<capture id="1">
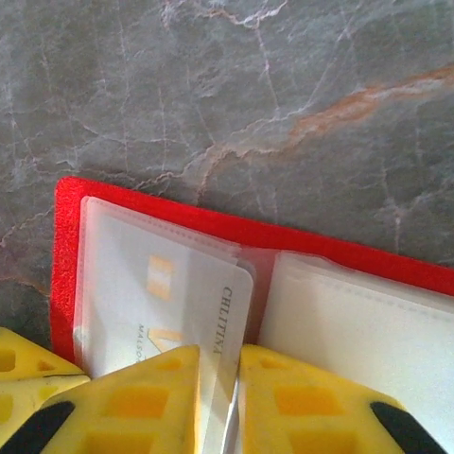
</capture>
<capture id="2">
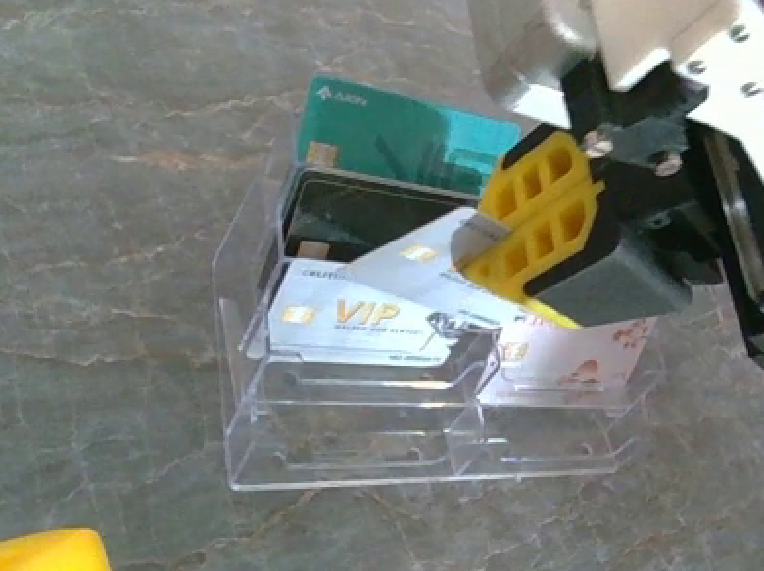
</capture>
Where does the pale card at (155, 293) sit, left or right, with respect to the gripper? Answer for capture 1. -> left
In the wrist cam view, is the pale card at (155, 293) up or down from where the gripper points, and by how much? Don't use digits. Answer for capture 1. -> up one centimetre
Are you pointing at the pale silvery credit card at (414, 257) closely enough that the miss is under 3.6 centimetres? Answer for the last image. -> nope
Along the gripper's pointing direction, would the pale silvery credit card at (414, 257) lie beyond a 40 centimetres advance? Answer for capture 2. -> nope
